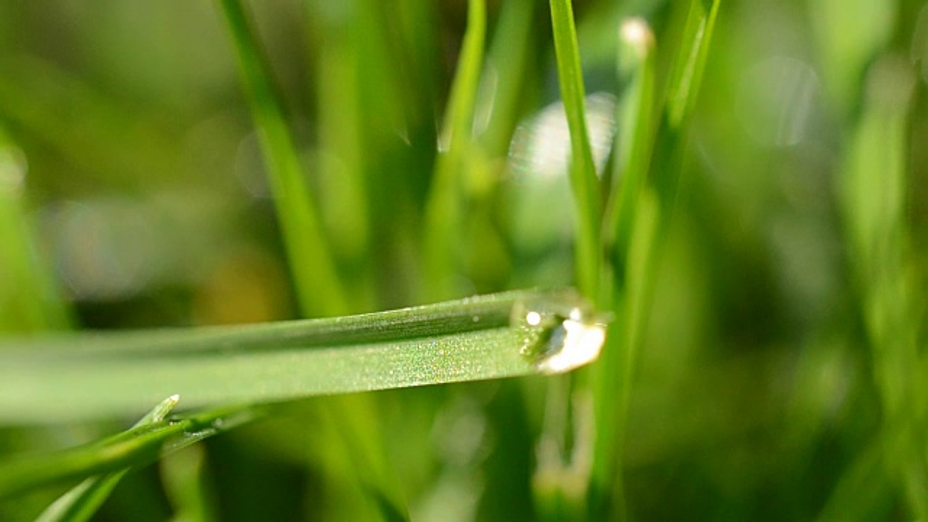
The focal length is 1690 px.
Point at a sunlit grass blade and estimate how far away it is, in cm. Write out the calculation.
Pixel: (621, 250)
Opposite edges: (603, 515), (638, 19)
Apparent size = sqrt((638 - 603)^2 + (515 - 19)^2) = 497 px
True size ≈ 1.9 cm
Depth = focal length * true size / apparent size = 1690 * 1.9 / 497 = 6.5 cm
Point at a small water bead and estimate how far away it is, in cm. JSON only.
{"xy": [558, 337], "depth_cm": 5.9}
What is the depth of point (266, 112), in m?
0.07
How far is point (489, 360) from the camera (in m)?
0.06
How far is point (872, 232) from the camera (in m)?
0.08
